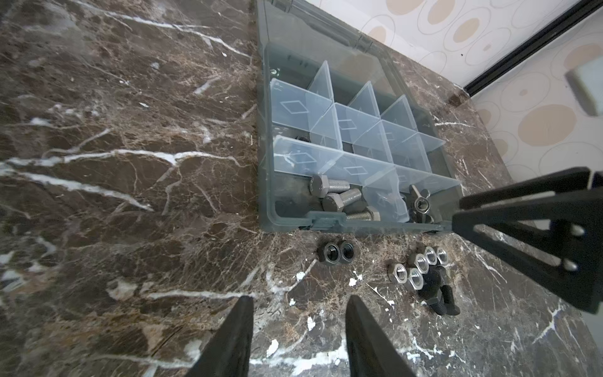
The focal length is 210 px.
Q: Tell me how far it is between the spot at pixel (x=353, y=359) and the spot at pixel (x=138, y=63). I need it in cm.
A: 28.8 centimetres
Q: Checking: how far is the spot at pixel (x=307, y=288) from my camera right now, in cm?
A: 20.7 centimetres
Q: So how far away from us is the spot at pixel (x=262, y=213) in this picture, in cm?
A: 18.4 centimetres
Q: Is the spot at pixel (x=353, y=359) more in the foreground than the spot at pixel (x=226, y=162)? Yes or no?
A: yes
Q: Work out how far the spot at pixel (x=226, y=162) is from the spot at pixel (x=318, y=181). I need it in cm.
A: 9.9 centimetres
Q: Compute the norm of the vector from the spot at pixel (x=307, y=288) to the spot at pixel (x=94, y=74). I need it in cm.
A: 26.8 centimetres
Q: Give me the depth of the spot at pixel (x=318, y=181). I need it in cm.
A: 23.4 centimetres
